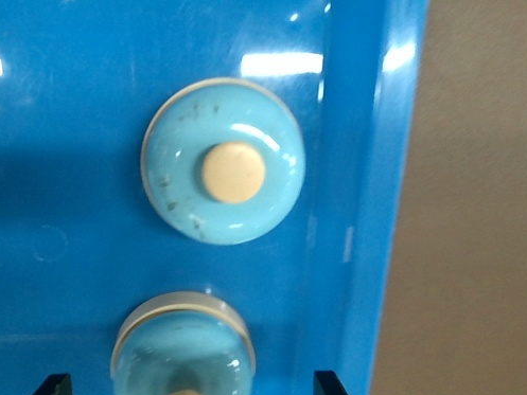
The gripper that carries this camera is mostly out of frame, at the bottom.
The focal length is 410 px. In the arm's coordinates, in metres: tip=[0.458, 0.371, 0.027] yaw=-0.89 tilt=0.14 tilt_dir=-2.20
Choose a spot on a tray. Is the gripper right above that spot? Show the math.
Tray: at (22, 238)
Where the gripper would land: (192, 379)
Offset right in the image ≈ -0.072 m
Offset up in the image ≈ 0.053 m
Image right, in the arm's axes = (cos(yaw), sin(yaw)) = (cos(-0.89), sin(-0.89)) = (0.629, -0.777)
Image up, in the arm's axes = (-sin(yaw), cos(yaw)) = (0.777, 0.629)
Move = offset right × image right + offset up × image up = -0.072 × (0.629, -0.777) + 0.053 × (0.777, 0.629) = (-0.004, 0.089) m
New position = tip + move = (0.458, 0.371) + (-0.004, 0.089) = (0.454, 0.460) m
Distance to move = √((-0.004)² + 0.089²) = 0.089 m
Lined up (within 0.02 m)? 0.089 ≥ 0.02, so no
